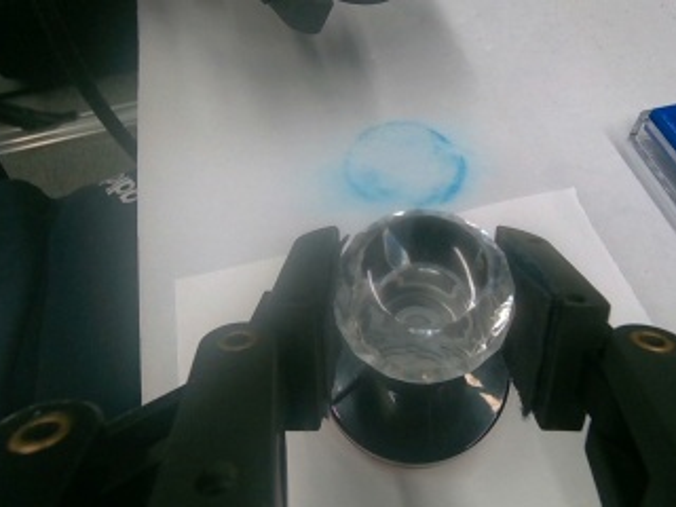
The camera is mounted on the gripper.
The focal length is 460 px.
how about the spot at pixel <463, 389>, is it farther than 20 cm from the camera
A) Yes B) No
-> B) No
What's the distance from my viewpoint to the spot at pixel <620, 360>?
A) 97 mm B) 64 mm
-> B) 64 mm
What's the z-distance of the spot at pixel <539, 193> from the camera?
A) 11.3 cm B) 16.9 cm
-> B) 16.9 cm
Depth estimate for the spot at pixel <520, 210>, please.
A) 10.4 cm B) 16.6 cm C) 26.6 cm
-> B) 16.6 cm
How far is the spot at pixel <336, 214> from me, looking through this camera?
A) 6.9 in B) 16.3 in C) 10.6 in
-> A) 6.9 in
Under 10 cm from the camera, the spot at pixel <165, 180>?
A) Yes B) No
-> B) No
